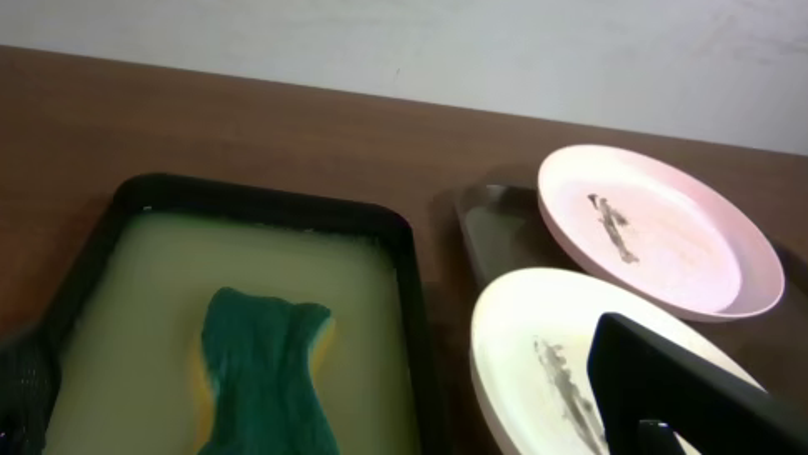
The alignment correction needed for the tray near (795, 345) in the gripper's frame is 12.8 in to the right and 8.3 in down.
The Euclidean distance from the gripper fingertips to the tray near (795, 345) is 17.3 in.
